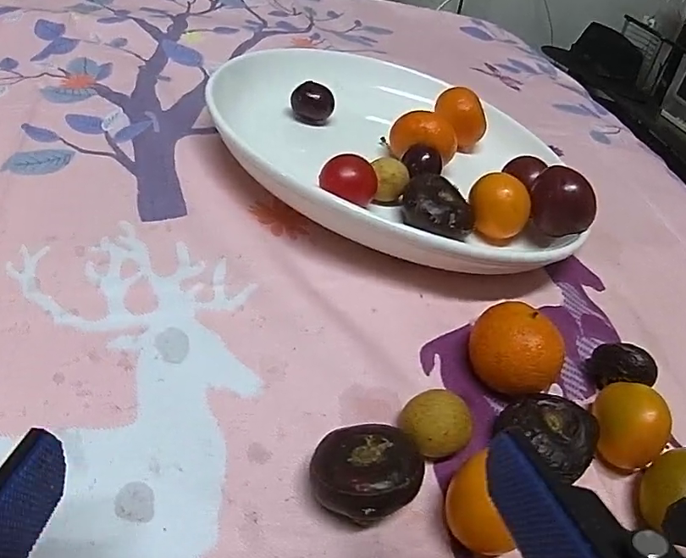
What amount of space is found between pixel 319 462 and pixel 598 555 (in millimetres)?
103

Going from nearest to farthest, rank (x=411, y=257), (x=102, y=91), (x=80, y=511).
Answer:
(x=80, y=511) → (x=411, y=257) → (x=102, y=91)

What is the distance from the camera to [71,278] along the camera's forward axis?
20.0 cm

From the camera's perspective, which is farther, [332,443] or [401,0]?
[401,0]

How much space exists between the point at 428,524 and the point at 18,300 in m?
0.181

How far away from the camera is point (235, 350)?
19.9 centimetres

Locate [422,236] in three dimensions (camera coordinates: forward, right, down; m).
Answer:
(0.222, 0.034, -0.018)

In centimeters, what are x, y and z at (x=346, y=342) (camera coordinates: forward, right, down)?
(21.6, 0.2, 2.6)

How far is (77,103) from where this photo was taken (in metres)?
0.306

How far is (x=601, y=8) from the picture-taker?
1294 millimetres

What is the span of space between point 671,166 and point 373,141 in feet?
3.453

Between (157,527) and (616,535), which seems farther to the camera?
(157,527)

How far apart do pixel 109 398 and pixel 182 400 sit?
0.027m

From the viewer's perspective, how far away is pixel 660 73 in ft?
4.480

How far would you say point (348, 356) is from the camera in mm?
211

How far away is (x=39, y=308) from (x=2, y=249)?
43 millimetres

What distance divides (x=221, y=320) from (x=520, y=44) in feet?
2.398

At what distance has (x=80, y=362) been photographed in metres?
0.173

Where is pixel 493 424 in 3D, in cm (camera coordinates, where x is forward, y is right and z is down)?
(20.2, 6.3, 5.8)

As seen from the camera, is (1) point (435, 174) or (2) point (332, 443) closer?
(2) point (332, 443)

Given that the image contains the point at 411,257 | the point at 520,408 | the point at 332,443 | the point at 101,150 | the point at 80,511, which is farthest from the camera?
the point at 101,150

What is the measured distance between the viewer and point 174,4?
51.5 cm

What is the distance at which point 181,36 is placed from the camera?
0.427 metres
